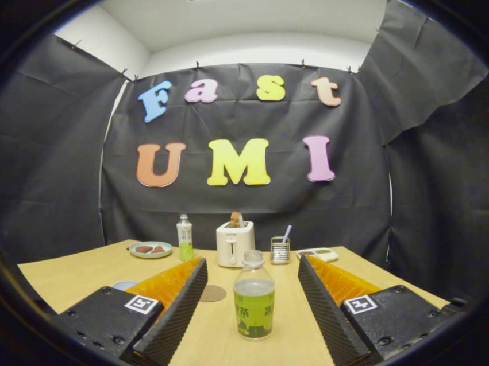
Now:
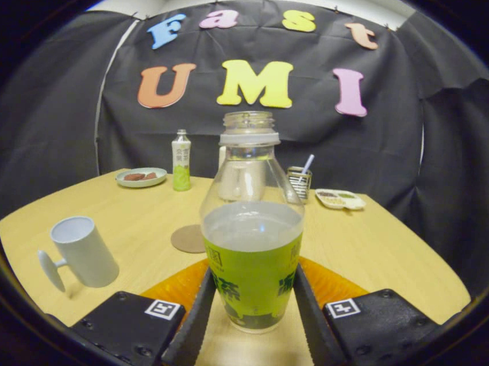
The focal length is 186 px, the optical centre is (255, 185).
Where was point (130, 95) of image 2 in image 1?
[129, 171]
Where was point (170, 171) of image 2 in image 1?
[175, 245]
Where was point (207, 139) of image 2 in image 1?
[202, 217]
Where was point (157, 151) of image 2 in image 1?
[159, 227]
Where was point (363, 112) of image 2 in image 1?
[332, 176]
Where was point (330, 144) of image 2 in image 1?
[307, 209]
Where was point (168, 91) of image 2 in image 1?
[163, 171]
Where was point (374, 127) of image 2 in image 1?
[344, 185]
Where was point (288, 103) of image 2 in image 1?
[267, 180]
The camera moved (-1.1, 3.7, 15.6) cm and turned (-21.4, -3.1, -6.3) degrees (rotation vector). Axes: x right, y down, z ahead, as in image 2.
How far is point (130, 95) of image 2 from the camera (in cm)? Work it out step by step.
Same point in image 1: (129, 171)
Lens distortion: too large to triangulate
Estimated depth ≈ 70.1 cm
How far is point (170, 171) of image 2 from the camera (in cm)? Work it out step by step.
Same point in image 1: (175, 245)
Lens distortion: too large to triangulate
Estimated depth ≈ 80.3 cm
